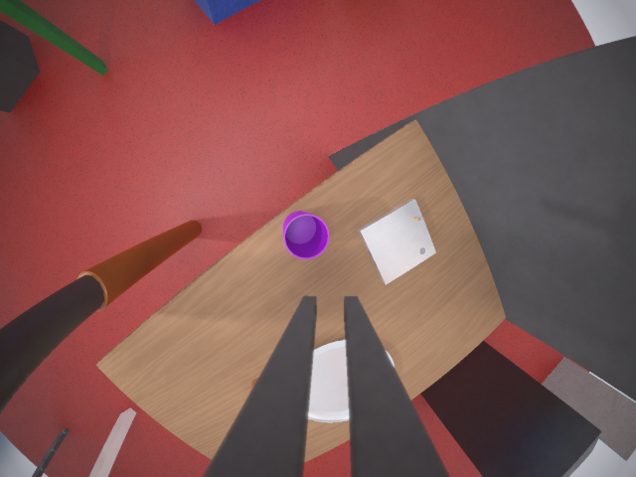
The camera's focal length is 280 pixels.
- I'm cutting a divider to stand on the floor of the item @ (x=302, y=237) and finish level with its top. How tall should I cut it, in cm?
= 9.2
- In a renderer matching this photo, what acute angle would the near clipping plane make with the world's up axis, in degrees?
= 76
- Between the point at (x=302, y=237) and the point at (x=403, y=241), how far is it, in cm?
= 19.6
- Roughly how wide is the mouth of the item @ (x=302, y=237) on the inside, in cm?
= 6.3
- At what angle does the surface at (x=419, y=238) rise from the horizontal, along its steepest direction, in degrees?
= 0
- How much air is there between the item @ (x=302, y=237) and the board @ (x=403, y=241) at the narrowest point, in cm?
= 7.7
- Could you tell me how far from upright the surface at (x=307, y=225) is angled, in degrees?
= 90
